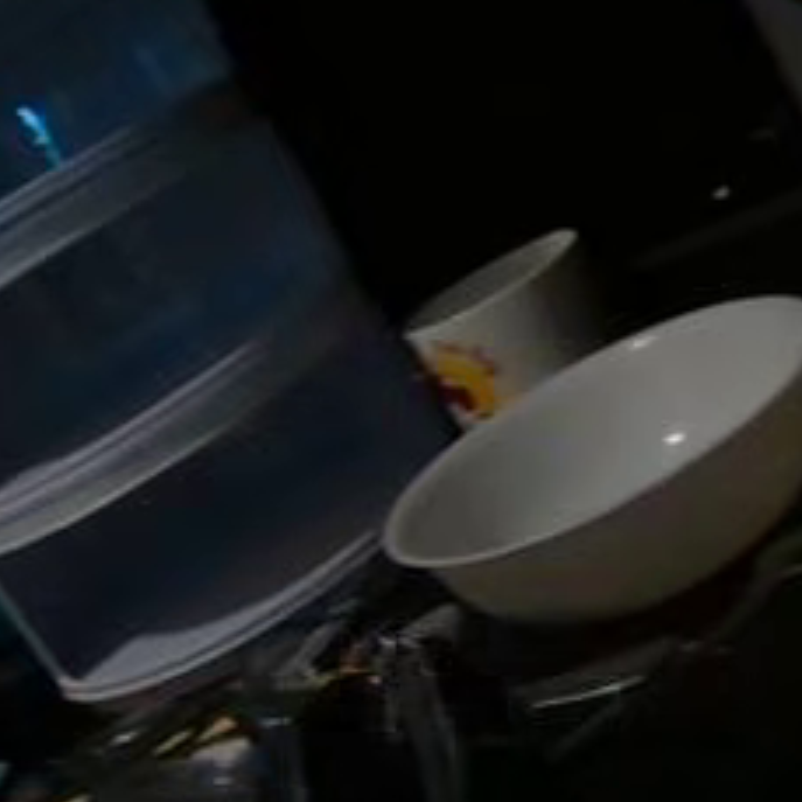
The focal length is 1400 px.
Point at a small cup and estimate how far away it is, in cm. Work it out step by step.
Pixel: (513, 323)
Edges: (433, 374), (585, 280)
Apparent span = √((585 - 433)² + (374 - 280)²) = 179 px
Real span ≈ 7.4 cm
Depth = focal length × real span / apparent span = 1400 × 7.4 / 179 = 57.9 cm
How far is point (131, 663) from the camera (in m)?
0.630
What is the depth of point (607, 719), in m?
0.359
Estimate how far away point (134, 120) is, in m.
0.607
